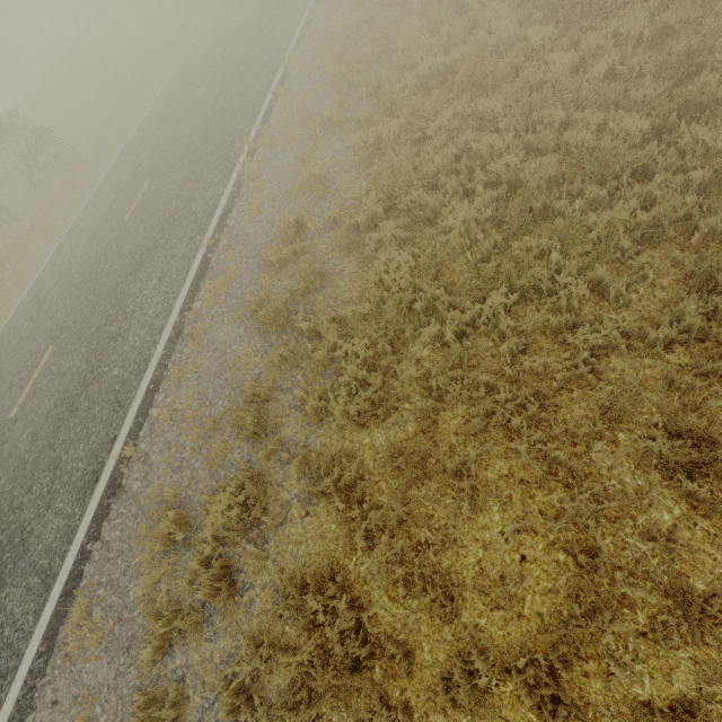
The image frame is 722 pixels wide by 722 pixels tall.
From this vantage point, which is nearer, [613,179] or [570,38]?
[613,179]

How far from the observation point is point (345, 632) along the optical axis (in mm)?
3592

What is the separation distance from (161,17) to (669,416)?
33253 millimetres

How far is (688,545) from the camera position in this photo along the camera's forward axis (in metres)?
3.20

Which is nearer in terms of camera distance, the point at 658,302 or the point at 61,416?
the point at 658,302

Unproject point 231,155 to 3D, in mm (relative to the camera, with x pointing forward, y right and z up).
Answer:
(9727, -3480, 5547)

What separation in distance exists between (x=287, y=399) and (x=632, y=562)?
4.36m

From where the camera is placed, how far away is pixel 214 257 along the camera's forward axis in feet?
26.2

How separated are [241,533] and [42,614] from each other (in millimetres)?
3368

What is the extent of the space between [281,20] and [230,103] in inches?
196

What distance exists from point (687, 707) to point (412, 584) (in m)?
2.24

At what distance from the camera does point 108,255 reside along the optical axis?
9.56 meters

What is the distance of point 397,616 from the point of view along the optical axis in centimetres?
380

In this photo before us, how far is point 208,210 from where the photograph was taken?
8805 mm

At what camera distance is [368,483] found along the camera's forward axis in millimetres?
4570

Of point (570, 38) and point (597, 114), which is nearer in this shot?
point (597, 114)

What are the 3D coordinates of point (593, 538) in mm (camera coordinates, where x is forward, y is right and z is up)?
(3240, 2091, -1595)

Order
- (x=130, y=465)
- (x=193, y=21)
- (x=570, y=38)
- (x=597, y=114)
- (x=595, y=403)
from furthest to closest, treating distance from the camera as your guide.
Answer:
(x=193, y=21), (x=570, y=38), (x=130, y=465), (x=597, y=114), (x=595, y=403)

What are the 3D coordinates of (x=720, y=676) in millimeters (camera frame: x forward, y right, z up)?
(2803, 2790, -2448)

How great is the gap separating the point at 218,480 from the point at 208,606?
1.53 m

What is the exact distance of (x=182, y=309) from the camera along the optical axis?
7.38m

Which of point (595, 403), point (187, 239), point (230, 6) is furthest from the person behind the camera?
point (230, 6)

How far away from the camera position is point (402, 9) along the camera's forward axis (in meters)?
10.3
